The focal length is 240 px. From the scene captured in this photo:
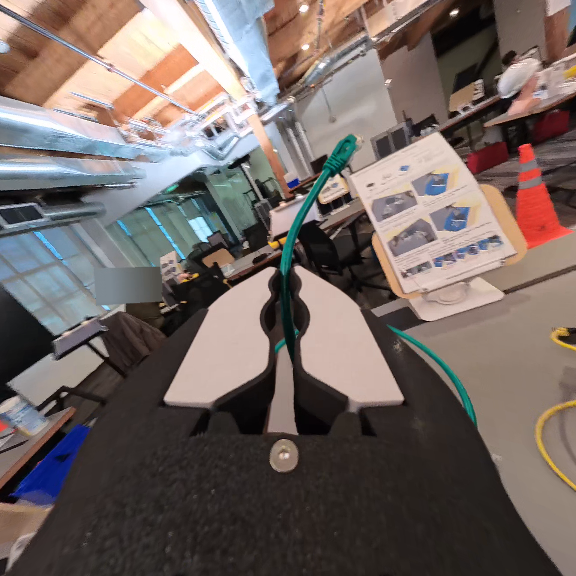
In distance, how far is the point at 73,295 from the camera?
16.187ft

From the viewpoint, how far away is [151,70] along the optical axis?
338.5 cm

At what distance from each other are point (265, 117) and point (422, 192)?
16.708ft

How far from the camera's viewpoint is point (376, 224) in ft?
2.432

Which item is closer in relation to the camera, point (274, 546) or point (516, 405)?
point (274, 546)

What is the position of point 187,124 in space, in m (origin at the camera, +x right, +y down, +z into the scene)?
(-1.922, -3.122, 4.601)

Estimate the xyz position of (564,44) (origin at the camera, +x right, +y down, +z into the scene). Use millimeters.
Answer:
(4279, -3777, 3744)

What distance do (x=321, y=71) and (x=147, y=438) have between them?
20.252 feet

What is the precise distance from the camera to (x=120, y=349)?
2.599 m

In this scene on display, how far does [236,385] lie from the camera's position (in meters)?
0.067

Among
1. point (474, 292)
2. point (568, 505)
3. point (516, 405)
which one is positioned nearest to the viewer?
point (568, 505)

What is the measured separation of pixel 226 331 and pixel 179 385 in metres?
0.023

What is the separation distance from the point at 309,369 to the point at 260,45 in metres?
3.644

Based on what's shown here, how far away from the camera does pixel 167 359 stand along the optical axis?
0.243ft

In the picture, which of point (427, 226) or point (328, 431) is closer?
point (328, 431)

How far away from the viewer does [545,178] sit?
2572 millimetres

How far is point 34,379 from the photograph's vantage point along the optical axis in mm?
3735

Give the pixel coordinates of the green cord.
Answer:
[291,243]
